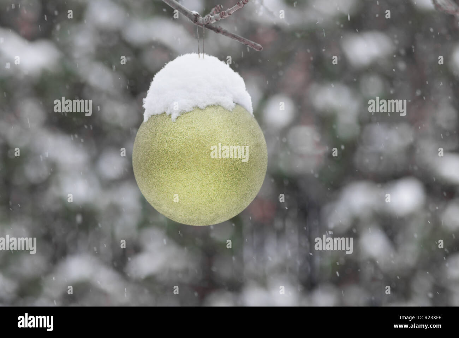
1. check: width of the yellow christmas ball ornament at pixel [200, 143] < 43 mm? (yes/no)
No
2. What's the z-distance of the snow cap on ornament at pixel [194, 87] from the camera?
~299 mm
